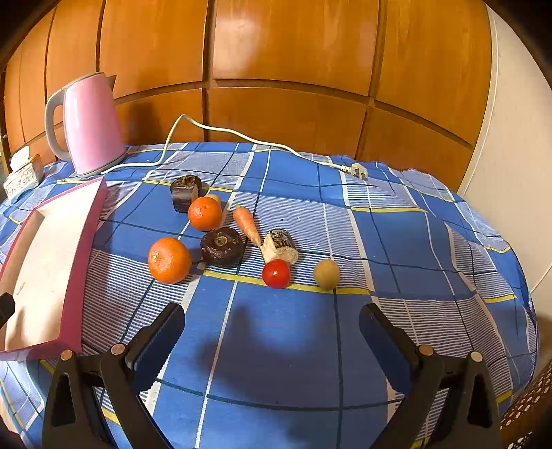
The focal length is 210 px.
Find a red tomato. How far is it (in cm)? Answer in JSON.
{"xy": [276, 270], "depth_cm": 18.0}
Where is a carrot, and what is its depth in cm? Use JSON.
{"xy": [244, 220], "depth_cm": 24.0}
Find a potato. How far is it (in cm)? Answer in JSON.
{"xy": [326, 273], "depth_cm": 18.6}
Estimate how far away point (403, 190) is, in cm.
38.6
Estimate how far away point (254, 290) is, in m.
0.187
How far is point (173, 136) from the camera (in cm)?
47.4
